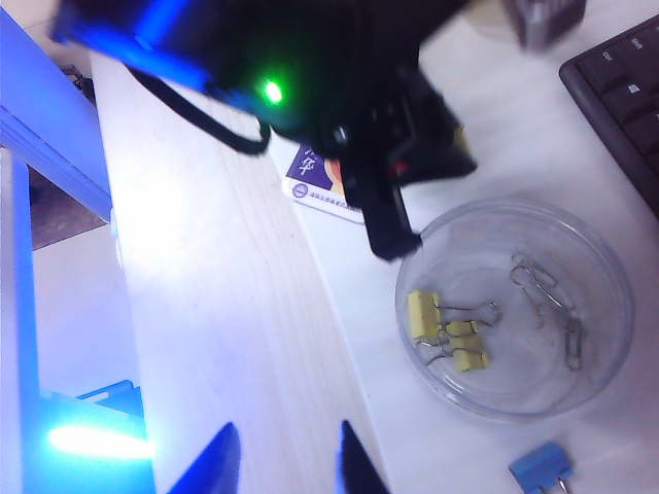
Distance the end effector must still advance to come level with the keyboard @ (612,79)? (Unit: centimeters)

23.6

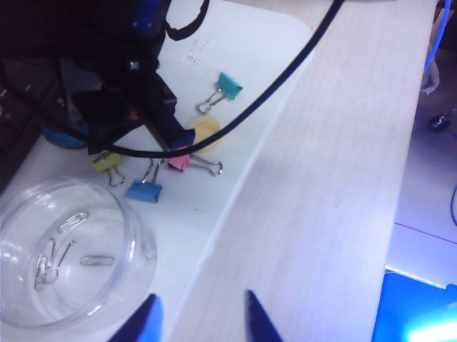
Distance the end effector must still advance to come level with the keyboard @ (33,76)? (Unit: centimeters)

26.5

